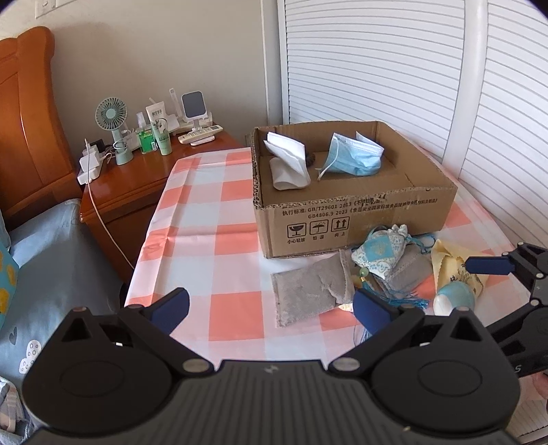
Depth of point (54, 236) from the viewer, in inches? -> 18.9
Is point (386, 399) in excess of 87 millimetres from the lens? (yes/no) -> No.
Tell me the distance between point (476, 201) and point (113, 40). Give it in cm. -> 112.1
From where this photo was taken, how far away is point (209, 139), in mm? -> 718
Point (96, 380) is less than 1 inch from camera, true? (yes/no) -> No.
